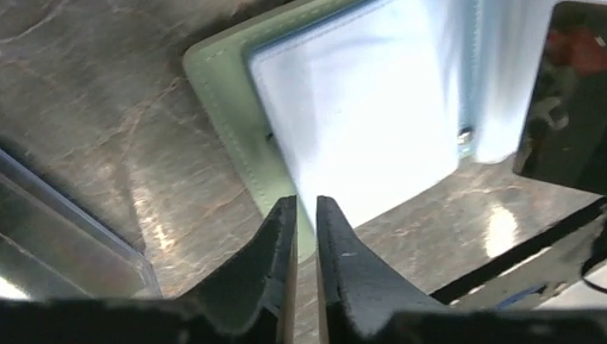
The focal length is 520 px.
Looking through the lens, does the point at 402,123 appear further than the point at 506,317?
Yes

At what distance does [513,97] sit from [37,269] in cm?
15.8

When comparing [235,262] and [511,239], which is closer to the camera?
[235,262]

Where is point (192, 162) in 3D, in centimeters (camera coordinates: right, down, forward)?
(-3.1, -0.3, 14.5)

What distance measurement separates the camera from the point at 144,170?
139mm

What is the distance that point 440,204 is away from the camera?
0.761 feet

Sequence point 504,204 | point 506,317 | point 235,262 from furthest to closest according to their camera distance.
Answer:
point 504,204, point 235,262, point 506,317

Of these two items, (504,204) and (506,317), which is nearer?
(506,317)

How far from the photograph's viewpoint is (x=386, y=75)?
14.4 cm

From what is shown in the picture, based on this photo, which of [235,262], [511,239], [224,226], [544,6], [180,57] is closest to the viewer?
[235,262]

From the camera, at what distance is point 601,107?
127 mm

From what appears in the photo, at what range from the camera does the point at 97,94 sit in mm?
116

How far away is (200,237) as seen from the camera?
0.560ft

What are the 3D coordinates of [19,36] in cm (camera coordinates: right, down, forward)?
(-5.5, -2.7, 10.0)

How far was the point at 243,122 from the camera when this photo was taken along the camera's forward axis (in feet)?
0.459

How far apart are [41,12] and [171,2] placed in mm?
25

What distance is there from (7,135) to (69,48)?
0.026 metres

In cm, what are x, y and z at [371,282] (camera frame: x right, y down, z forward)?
(1.1, 1.8, 8.5)

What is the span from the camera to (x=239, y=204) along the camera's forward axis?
0.551 ft

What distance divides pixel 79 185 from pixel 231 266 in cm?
6.0

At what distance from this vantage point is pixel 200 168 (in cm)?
14.8

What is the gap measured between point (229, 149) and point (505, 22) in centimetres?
8.8

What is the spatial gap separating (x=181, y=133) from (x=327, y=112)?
41mm
